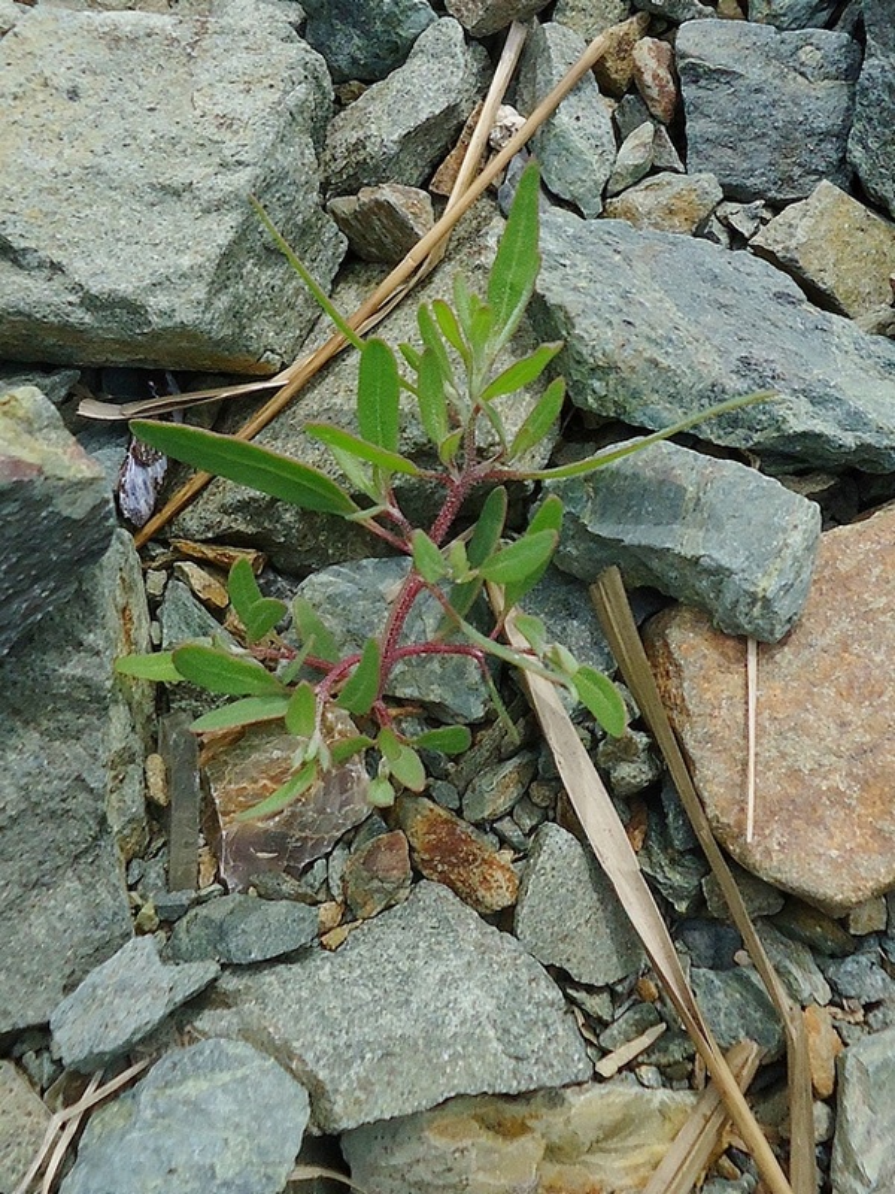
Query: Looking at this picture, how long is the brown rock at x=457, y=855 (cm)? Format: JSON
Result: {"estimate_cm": 3.2}
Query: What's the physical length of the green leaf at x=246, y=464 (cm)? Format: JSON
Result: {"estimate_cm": 4.6}
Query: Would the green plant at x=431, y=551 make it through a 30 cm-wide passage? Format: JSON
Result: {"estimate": true}
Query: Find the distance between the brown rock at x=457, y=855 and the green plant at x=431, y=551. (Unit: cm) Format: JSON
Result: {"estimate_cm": 7.4}
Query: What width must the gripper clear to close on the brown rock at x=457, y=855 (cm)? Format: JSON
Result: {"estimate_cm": 1.3}
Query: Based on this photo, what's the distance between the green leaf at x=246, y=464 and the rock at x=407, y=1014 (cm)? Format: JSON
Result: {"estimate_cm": 11.1}
